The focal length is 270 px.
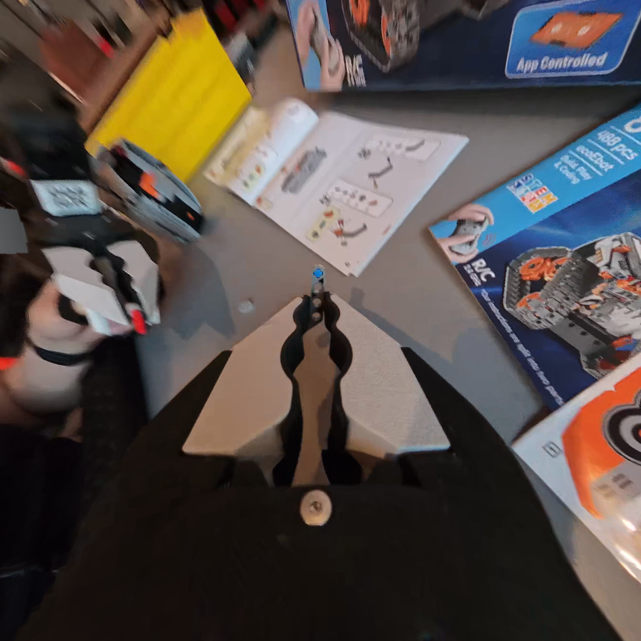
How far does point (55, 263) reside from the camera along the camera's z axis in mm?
198

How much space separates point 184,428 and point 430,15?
264mm

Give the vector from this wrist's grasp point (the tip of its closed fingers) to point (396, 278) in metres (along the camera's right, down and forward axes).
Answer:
(0.053, -0.015, 0.029)

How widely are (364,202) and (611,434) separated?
0.198m

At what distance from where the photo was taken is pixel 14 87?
3.599 meters

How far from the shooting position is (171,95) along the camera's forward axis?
1.258 ft

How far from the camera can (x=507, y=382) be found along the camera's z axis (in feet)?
0.426

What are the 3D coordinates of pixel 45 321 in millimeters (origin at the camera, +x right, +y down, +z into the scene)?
(-258, 1, 253)

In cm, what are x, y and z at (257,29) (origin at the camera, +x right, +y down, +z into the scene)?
(-11.4, -52.6, 48.6)

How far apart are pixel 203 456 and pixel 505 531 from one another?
2.51 inches

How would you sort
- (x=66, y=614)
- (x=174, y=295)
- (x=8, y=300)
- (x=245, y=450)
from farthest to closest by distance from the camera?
(x=8, y=300) → (x=174, y=295) → (x=245, y=450) → (x=66, y=614)

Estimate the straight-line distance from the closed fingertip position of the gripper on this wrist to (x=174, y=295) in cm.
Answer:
26.5

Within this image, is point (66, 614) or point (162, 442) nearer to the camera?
point (66, 614)

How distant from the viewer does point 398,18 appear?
18.6cm

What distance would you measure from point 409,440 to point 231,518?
0.042m

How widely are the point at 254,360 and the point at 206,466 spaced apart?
36mm

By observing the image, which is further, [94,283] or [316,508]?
[94,283]

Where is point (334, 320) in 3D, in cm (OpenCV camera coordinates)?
(0.6, 0.0, 11.5)

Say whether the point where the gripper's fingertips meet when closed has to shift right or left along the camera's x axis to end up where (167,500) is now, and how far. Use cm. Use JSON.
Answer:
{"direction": "left", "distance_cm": 3.0}

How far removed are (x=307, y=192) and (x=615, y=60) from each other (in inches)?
7.93

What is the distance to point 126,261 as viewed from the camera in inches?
8.59

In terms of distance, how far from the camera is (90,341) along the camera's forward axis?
1.016 ft

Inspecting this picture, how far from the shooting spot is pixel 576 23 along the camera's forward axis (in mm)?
128

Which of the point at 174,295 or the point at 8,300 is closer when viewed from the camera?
the point at 174,295

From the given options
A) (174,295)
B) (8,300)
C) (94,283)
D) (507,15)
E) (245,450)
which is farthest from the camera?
(8,300)

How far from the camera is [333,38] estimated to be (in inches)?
9.28

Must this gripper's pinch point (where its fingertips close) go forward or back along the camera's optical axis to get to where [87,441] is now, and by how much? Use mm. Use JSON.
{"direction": "forward", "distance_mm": 131}
